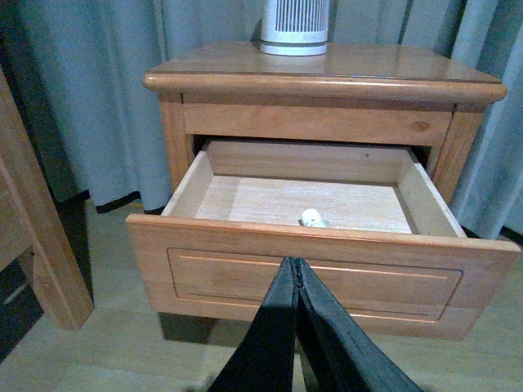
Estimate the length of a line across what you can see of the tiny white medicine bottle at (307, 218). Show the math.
Real size ≈ 3.3 cm
Edge pixels: (299, 218), (321, 218)
Size in the image = 321 - 299 = 22 px
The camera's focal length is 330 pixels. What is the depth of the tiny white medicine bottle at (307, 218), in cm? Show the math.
Depth = focal length × real size / size in the image = 330 × 3.3 / 22 = 49.5 cm
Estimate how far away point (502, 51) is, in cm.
68.3
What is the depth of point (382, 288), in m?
0.340
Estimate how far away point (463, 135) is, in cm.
45.4
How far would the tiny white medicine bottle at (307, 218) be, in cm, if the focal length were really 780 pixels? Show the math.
Depth = focal length × real size / size in the image = 780 × 3.3 / 22 = 117.0 cm
